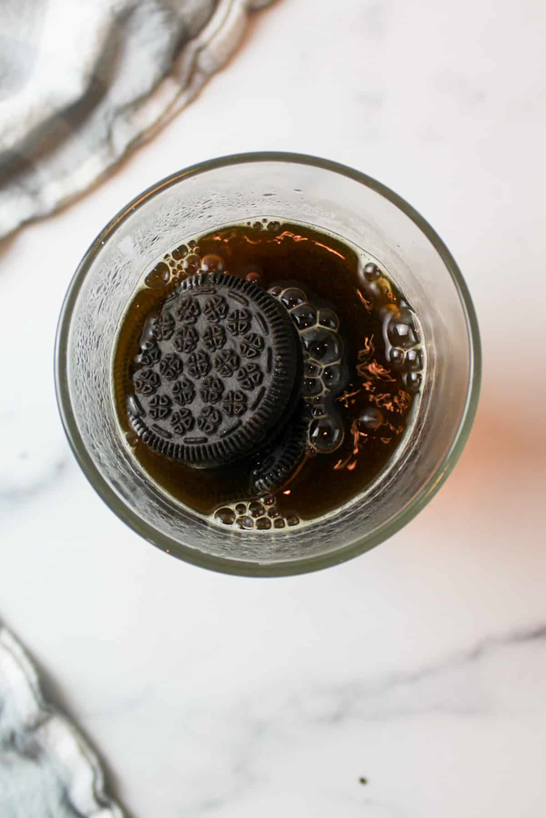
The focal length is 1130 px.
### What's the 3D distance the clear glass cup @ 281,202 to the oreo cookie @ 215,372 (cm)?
4.9 centimeters

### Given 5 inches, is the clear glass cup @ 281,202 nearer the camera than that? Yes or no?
no

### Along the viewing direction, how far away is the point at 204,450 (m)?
0.244 meters

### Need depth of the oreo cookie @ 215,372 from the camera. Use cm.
24.3 centimeters

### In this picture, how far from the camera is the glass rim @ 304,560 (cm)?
23.9 centimeters

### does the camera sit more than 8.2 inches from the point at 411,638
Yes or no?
yes

